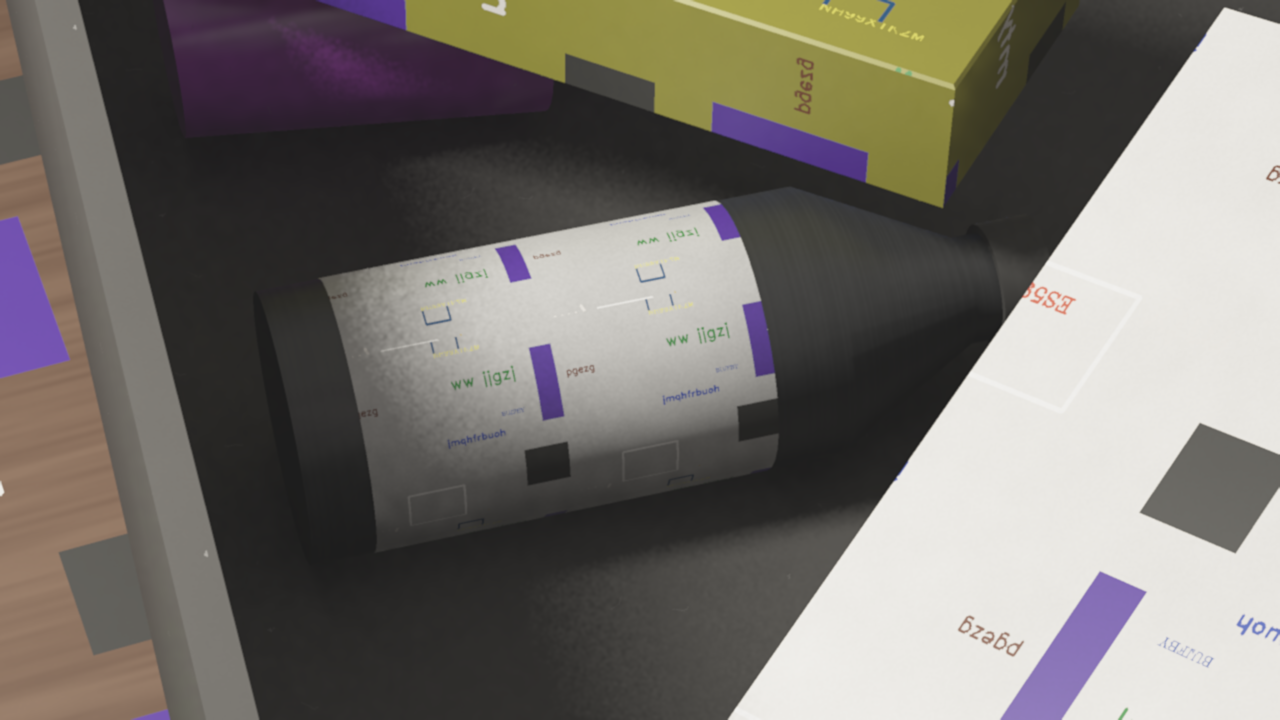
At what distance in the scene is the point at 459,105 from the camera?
91.7 cm

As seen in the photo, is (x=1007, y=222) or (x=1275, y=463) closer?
(x=1275, y=463)

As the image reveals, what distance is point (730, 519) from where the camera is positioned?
837mm

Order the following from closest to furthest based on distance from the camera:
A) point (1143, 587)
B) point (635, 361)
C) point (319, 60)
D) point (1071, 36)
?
1. point (1143, 587)
2. point (635, 361)
3. point (319, 60)
4. point (1071, 36)

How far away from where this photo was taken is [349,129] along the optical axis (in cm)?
94.3

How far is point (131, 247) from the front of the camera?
2.169 feet

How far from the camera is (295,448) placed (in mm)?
789

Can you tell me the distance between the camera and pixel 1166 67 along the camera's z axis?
3.132ft

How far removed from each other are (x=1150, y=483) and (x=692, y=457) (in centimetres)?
12.5

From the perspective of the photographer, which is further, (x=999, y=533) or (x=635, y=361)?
(x=635, y=361)

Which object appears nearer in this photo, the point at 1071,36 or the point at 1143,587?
the point at 1143,587

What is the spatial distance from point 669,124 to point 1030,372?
209 millimetres

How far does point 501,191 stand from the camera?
92.4cm

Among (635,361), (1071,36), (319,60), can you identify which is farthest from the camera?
(1071,36)

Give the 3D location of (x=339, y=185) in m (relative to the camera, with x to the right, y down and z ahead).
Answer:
(-0.079, -0.046, 0.927)

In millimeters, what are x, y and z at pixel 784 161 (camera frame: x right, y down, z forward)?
(38, -52, 930)

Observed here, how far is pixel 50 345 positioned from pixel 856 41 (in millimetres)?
228

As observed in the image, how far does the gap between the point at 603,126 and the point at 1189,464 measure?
0.26 m

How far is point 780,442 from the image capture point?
2.680ft

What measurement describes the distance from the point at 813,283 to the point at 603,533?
0.265 feet

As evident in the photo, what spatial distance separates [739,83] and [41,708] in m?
0.21

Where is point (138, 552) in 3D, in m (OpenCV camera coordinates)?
(-0.111, 0.043, 0.779)

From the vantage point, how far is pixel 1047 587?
28.59 inches
